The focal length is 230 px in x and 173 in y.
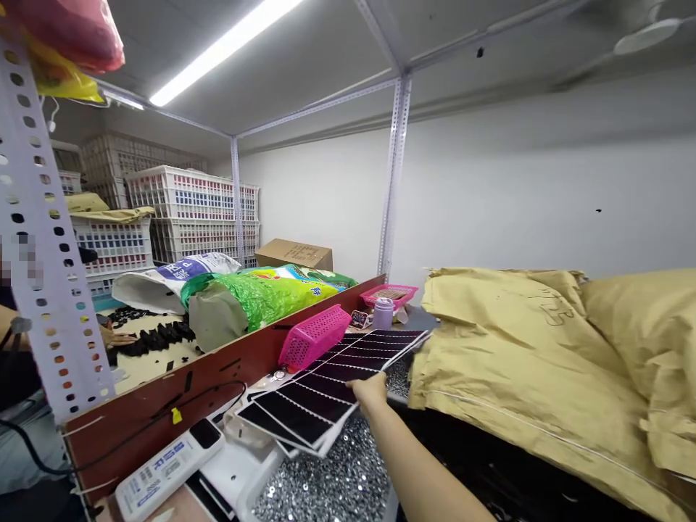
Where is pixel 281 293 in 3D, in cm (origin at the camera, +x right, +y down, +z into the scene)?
(-19.8, 12.8, 65.2)

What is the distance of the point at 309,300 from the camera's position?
0.72 metres

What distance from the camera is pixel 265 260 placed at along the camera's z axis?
1.61 meters

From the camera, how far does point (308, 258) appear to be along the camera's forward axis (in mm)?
1576

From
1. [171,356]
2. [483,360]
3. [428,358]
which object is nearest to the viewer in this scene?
[483,360]

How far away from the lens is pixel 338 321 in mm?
708

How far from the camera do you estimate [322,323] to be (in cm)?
65.0

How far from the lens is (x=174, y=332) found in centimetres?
77.9

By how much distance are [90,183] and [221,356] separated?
2460 millimetres

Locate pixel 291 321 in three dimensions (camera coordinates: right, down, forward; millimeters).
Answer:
(-159, 223, 612)

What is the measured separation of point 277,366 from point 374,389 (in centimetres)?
30.5

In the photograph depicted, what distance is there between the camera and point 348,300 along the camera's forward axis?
3.159 feet

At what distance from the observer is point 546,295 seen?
0.76 metres

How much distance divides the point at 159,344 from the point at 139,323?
268 mm

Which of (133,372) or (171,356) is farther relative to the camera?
(171,356)

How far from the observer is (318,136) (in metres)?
2.03

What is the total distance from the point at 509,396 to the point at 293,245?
1.47m

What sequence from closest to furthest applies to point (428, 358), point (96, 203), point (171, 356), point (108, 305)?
1. point (428, 358)
2. point (171, 356)
3. point (108, 305)
4. point (96, 203)

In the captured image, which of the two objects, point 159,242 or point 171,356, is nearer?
point 171,356

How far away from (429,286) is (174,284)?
3.764ft

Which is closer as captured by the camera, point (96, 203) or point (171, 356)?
point (171, 356)

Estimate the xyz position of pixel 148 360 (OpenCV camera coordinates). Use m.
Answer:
(-0.637, 0.428, 0.624)

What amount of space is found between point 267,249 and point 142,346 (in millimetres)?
1066
